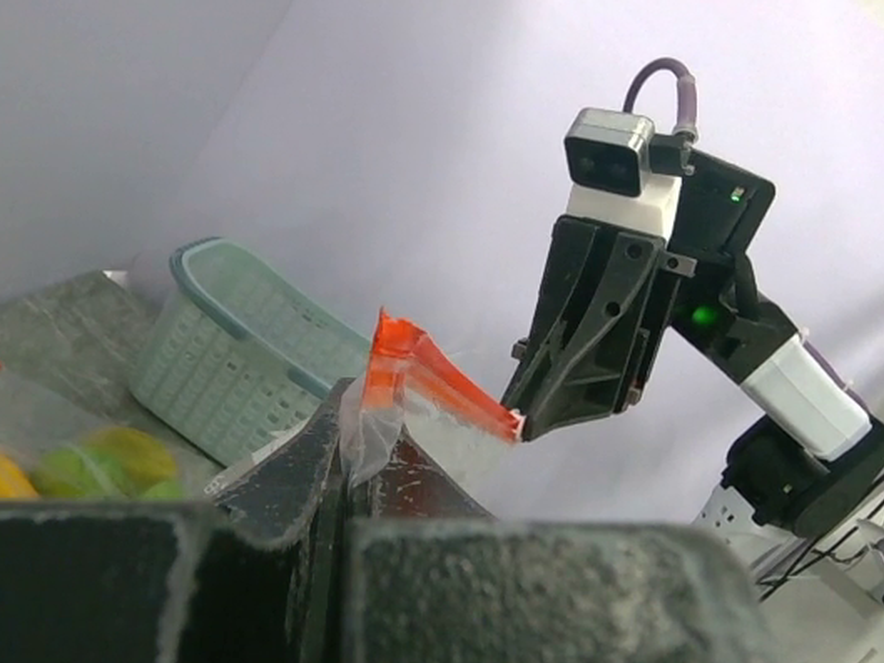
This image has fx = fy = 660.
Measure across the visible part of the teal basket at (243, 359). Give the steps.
Physical span ≈ 23.4 cm
Edges: (178, 432), (290, 284)
Span in the image = √((290 - 178)² + (432 - 284)²) = 186 px
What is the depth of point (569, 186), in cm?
88.2
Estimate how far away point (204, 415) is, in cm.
71.4
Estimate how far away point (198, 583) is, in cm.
3.8
